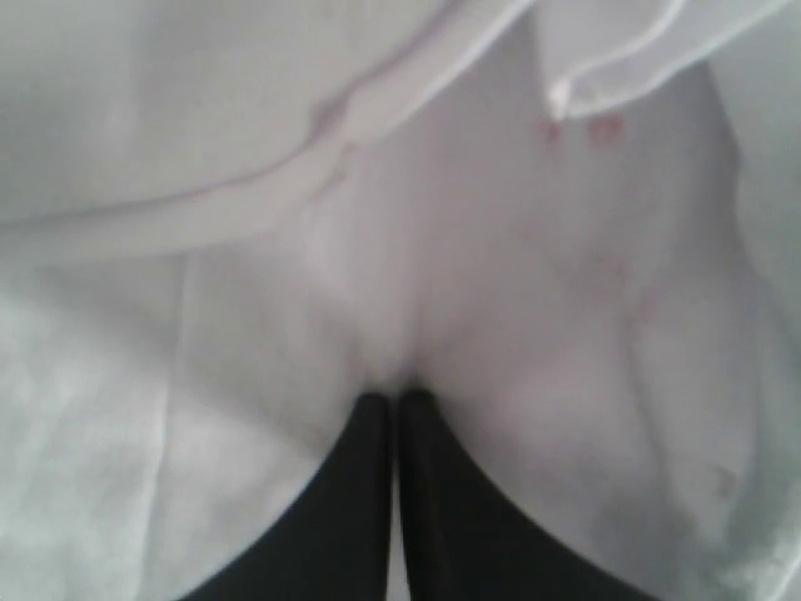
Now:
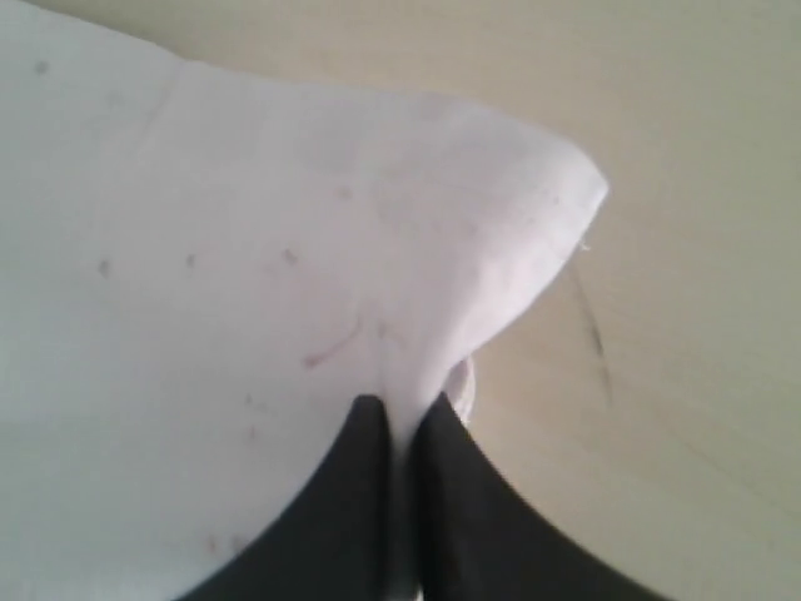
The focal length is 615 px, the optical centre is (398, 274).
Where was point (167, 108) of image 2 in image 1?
out of view
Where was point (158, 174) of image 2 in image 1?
out of view
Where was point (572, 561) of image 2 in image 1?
on the gripper
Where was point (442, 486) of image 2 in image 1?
on the gripper
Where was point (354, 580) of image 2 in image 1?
on the gripper
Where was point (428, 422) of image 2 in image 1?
on the gripper
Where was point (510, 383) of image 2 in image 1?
out of view
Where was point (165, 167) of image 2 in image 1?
out of view
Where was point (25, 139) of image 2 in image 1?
out of view
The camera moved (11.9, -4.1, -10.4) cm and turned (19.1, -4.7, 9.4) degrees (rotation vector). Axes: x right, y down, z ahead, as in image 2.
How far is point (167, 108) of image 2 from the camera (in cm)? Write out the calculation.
In image 1: out of view, so can't triangulate
Estimated depth ≈ 17.9 cm
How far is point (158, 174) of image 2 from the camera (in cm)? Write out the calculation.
In image 1: out of view, so can't triangulate
Estimated depth ≈ 17.6 cm
